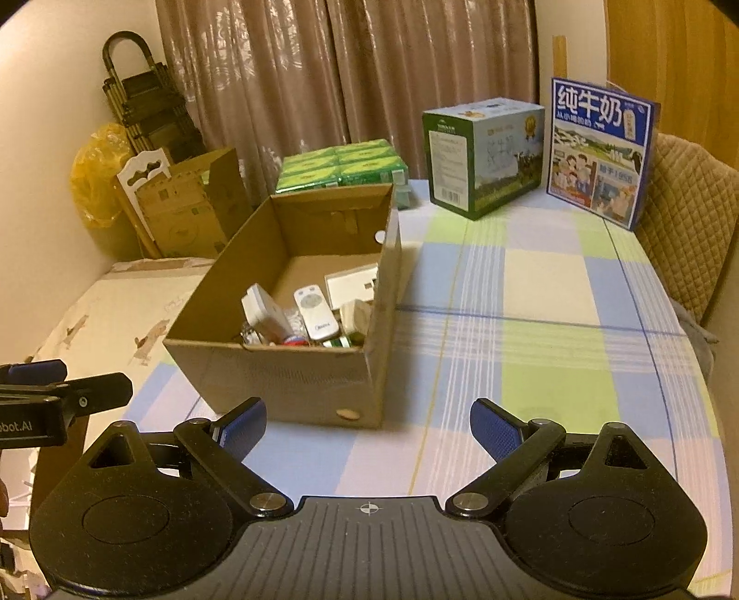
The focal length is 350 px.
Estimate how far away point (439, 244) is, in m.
0.589
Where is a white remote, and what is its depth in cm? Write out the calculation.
Location: (322, 326)
Endpoints: (303, 318), (329, 307)
Span in the image = sqrt((329 - 303)^2 + (318 - 307)^2) = 28 px
Actual span: about 4.0 cm
Depth = focal length * actual span / span in the image = 350 * 4.0 / 28 = 50.0 cm
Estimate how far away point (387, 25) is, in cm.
110.5
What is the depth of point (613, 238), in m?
0.541
